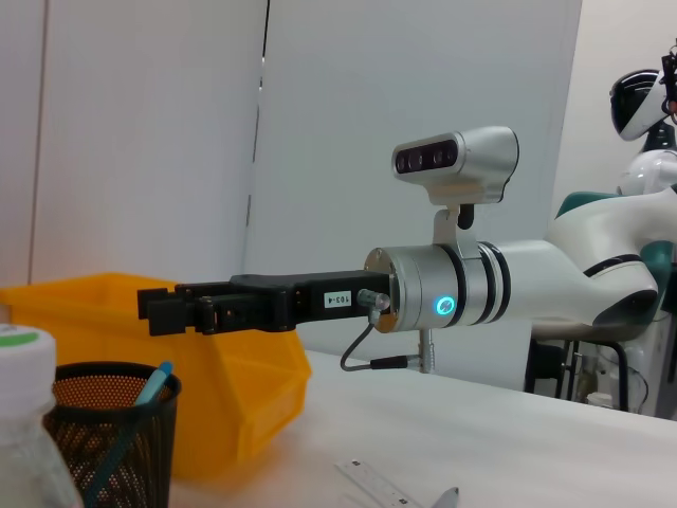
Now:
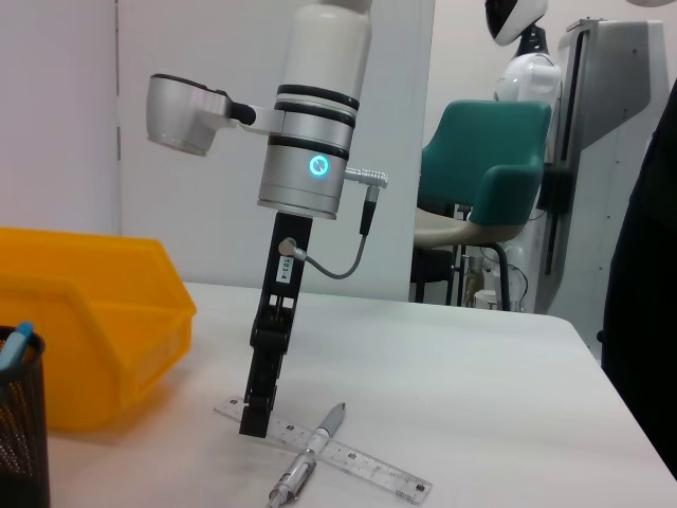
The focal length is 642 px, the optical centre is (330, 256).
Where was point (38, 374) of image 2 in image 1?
[176, 413]
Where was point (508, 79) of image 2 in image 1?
[633, 174]
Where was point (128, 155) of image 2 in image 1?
[256, 222]
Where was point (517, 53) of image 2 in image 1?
[644, 149]
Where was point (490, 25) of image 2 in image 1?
[615, 121]
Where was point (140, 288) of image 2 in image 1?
[262, 346]
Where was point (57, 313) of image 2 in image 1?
[191, 360]
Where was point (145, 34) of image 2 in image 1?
[284, 114]
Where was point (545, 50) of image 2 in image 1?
[673, 147]
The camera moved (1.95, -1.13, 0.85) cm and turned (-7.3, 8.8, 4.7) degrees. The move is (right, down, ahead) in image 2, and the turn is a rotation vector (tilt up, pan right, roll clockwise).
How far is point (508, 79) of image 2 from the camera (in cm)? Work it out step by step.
In image 1: (633, 174)
Lens distortion: small
With the camera's turn undone = (633, 174) rotated by (7.3, -8.8, -4.7) degrees = (515, 76)
Disparity in x = 515 - 508 = 7 px, too small to triangulate
Depth: about 196.5 cm
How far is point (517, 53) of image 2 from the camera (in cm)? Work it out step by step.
In image 1: (644, 149)
Lens distortion: small
With the camera's turn undone = (644, 149) rotated by (7.3, -8.8, -4.7) degrees = (525, 51)
Disparity in x = 525 - 517 = 8 px, too small to triangulate
Depth: about 204.4 cm
